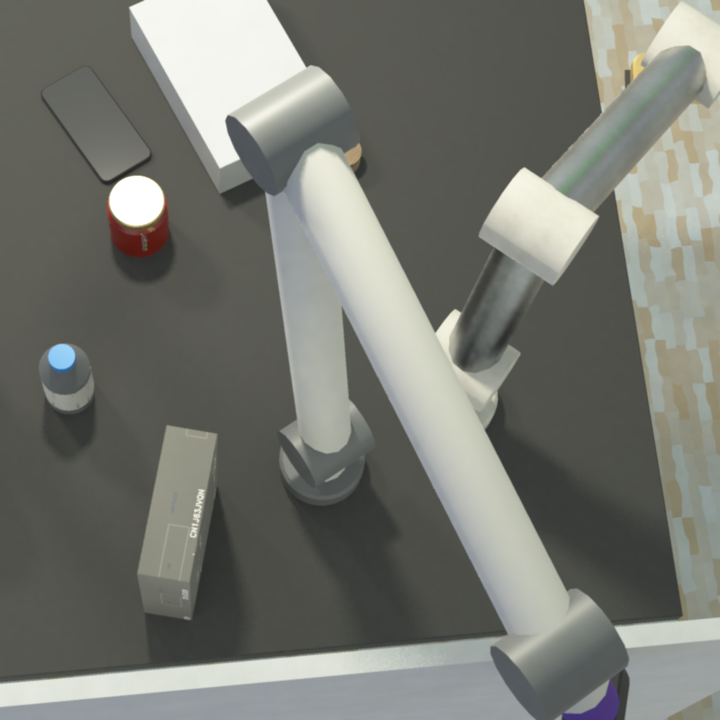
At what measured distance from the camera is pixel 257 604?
2.096 metres

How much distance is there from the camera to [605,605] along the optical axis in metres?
2.128

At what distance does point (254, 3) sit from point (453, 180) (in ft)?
1.099

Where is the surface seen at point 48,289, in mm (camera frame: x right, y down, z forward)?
(-381, -87, 2198)

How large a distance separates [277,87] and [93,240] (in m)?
0.787

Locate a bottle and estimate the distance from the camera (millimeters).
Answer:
(67, 378), 2054 millimeters

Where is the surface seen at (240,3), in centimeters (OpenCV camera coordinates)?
(-15.1, -44.8, 225.6)

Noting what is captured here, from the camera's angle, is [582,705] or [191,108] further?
[191,108]

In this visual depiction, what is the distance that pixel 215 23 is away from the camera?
88.37 inches

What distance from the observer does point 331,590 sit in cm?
210.8

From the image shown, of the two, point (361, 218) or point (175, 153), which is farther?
point (175, 153)

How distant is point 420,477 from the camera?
2.159 meters

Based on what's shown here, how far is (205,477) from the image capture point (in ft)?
6.274

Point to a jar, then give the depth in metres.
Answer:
(137, 216), 2.133 metres

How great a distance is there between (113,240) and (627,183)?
4.519 ft

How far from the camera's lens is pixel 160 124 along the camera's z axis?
2280mm

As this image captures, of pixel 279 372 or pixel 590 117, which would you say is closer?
pixel 279 372

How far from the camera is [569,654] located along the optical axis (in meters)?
1.432

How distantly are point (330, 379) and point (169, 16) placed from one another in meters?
0.629
